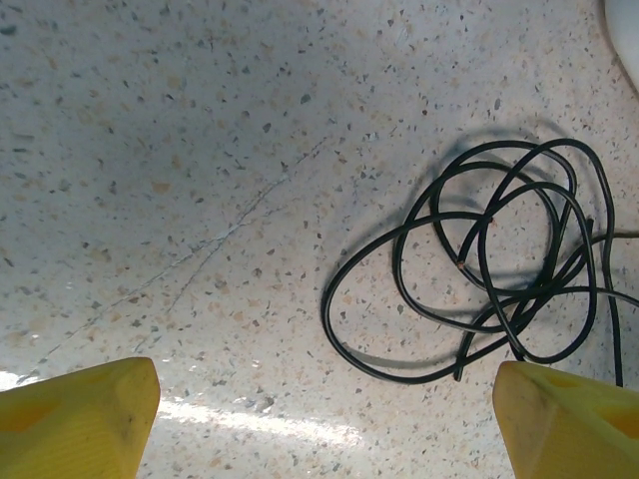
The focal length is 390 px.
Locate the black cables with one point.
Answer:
(519,299)

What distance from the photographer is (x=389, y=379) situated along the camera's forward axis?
0.165 m

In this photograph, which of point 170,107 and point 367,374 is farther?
point 367,374

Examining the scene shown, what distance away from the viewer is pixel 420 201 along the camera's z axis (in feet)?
0.541

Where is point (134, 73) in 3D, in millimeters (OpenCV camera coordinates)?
(-60, -53, 124)

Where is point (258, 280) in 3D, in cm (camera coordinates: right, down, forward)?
(-2.3, 1.6, 14.6)

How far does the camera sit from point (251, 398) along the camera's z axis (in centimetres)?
15.0

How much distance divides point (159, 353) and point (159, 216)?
0.048 meters

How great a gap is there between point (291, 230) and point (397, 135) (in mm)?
60

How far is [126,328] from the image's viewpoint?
13.1 cm

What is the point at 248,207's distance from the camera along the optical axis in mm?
142

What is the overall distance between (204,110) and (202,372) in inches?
3.70

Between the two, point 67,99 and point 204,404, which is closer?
point 67,99

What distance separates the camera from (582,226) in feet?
0.640

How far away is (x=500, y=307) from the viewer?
0.175 metres

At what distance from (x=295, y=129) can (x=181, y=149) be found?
0.137ft

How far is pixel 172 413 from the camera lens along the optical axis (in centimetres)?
14.0
